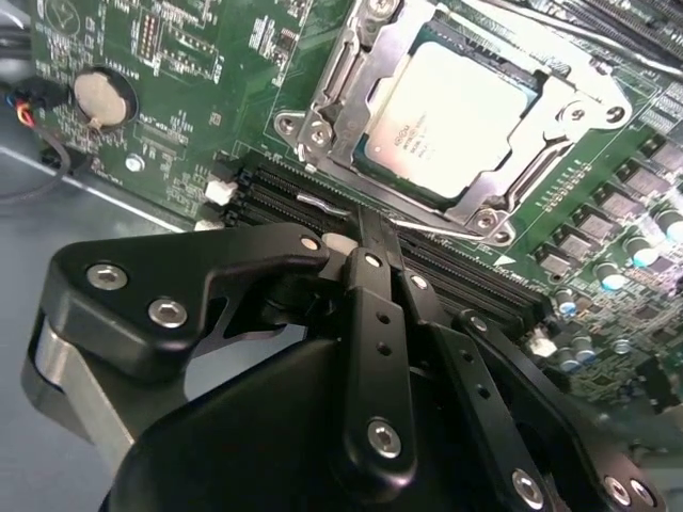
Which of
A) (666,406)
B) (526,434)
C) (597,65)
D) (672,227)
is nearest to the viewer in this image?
(526,434)

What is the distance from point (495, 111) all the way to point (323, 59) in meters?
0.06

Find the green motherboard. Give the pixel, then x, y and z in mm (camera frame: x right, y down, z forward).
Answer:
(183, 160), at (-65, -38, 174)

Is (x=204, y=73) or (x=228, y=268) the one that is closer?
(x=228, y=268)

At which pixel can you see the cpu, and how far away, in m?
(448,112), 0.137 m

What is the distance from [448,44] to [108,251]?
0.361ft

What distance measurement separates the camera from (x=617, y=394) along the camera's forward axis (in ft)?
0.71

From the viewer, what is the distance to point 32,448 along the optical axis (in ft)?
0.48

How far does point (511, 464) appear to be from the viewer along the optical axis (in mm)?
70

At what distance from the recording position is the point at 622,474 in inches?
3.35

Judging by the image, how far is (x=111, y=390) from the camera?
0.07 meters

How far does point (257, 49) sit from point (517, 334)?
0.16 meters

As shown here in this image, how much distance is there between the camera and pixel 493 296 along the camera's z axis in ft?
0.61

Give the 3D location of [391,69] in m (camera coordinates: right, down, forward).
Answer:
(0.016, -0.058, 0.133)

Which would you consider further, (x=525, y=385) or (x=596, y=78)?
(x=596, y=78)

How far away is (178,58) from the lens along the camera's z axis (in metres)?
0.15

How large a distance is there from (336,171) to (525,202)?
0.07 metres

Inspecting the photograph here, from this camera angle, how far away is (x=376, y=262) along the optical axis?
127 mm

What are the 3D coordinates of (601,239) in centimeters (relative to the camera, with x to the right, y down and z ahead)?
(10.2, -0.5, 16.4)
